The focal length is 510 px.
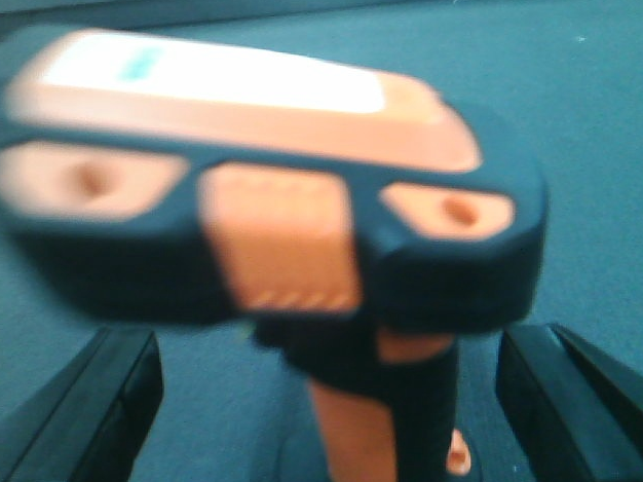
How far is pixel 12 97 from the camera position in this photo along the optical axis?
0.287 ft

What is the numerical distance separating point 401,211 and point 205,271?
0.115 feet

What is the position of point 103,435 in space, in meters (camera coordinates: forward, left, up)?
(0.078, 0.033, -0.029)

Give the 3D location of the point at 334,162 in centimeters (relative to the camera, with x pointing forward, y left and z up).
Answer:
(9.2, -0.2, 1.4)

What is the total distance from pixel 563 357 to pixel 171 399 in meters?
0.212

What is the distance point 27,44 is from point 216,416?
0.192m

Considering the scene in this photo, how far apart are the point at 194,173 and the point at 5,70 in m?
0.042

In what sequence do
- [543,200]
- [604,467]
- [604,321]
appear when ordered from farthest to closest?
1. [604,321]
2. [543,200]
3. [604,467]

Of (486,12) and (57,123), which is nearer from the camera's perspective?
(57,123)

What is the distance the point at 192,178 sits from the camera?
0.084 meters

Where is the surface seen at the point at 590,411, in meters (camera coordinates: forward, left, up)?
(0.079, -0.041, -0.026)

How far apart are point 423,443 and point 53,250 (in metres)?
0.126

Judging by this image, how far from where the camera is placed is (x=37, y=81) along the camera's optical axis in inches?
3.58

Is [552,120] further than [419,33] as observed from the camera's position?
No

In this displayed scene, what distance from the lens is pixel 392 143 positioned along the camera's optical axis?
97 mm

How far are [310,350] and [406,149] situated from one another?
0.060m

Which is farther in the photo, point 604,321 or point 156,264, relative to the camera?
point 604,321

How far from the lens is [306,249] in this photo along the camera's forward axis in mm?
87

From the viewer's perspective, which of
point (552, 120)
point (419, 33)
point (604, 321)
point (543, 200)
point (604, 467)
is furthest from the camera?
point (419, 33)

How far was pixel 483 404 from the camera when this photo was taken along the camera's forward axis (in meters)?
0.233

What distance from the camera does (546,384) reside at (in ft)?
0.281

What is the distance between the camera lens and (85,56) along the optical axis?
99 millimetres

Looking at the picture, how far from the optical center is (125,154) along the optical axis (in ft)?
0.275
